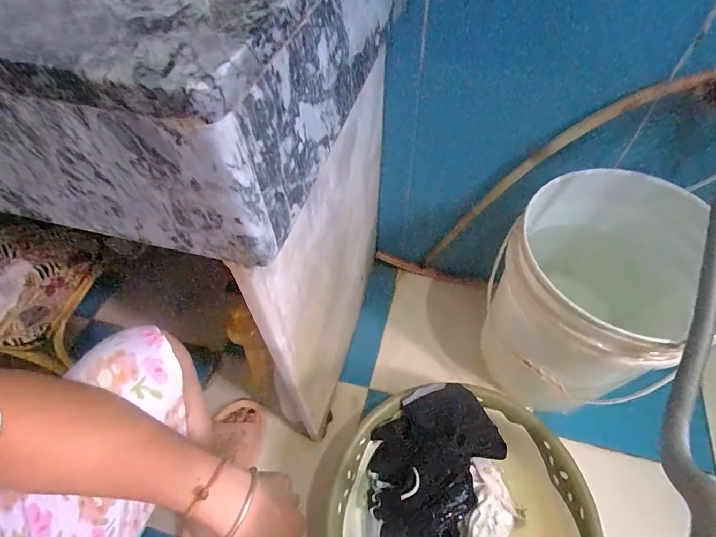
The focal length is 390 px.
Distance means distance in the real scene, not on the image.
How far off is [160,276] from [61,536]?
0.60 meters

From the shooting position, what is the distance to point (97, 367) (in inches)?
14.39

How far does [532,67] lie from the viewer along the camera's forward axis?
0.63 m

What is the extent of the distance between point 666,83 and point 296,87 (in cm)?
52.1

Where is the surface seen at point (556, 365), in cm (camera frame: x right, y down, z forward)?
(31.7, 15.4, 60.9)

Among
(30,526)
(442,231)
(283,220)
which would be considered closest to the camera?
(283,220)

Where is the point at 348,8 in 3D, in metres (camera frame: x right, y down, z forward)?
(-0.007, -0.204, 0.318)

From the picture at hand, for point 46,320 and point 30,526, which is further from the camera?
point 46,320

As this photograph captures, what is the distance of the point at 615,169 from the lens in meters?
0.60

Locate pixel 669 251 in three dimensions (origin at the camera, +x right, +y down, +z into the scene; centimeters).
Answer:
(53.1, -2.9, 65.1)

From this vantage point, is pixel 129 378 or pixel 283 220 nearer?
pixel 283 220

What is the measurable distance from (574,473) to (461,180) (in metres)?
0.54

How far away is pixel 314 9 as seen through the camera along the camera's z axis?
0.26m

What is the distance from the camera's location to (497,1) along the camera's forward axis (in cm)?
55.5

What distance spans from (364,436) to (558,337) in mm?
332

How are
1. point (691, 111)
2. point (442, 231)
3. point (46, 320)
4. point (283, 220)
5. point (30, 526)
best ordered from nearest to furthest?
point (283, 220)
point (30, 526)
point (691, 111)
point (46, 320)
point (442, 231)

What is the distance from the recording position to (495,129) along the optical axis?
27.70 inches

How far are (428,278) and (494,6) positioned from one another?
53.6 cm

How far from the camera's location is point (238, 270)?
0.29 meters

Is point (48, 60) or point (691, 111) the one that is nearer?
point (48, 60)

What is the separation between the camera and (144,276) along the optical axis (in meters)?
0.87

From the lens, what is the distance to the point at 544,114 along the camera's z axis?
679 mm

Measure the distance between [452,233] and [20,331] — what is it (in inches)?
29.97
